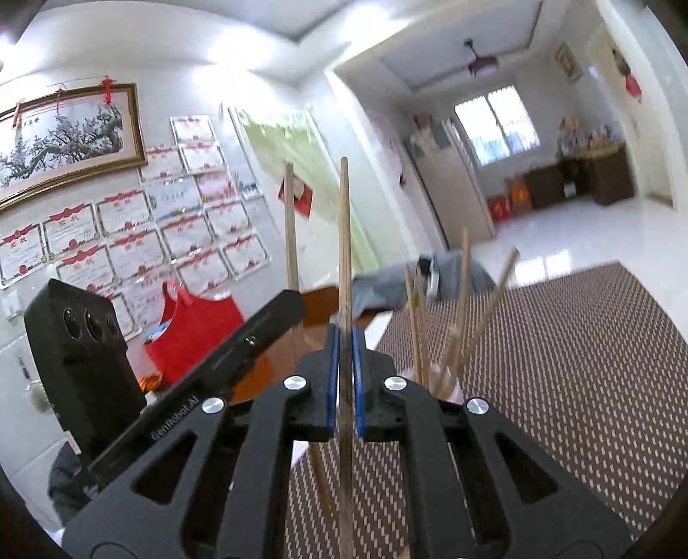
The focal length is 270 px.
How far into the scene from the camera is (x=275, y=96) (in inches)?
74.46

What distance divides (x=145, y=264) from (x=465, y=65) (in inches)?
174.87

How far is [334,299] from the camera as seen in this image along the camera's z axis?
1013mm

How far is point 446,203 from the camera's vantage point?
11.034 feet

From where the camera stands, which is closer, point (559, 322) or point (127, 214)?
point (559, 322)

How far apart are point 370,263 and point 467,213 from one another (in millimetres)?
1790

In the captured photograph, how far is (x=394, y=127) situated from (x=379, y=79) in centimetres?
72.5

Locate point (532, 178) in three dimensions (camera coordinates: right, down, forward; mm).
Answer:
(2906, -1363, 3181)

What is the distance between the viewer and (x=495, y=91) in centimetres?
319.1

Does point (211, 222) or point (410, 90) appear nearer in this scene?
point (211, 222)

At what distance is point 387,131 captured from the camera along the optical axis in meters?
2.921

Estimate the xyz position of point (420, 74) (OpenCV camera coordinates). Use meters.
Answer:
(1.091, -2.707, 2.930)

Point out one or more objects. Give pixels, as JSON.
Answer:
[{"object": "brown dotted mat", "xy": [593, 366]}]

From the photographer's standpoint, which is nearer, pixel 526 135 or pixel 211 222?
pixel 211 222

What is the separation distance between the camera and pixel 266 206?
1.576 metres

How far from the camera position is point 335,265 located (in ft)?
7.189

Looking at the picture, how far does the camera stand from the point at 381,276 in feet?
2.831

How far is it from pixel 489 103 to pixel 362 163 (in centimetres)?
310.3
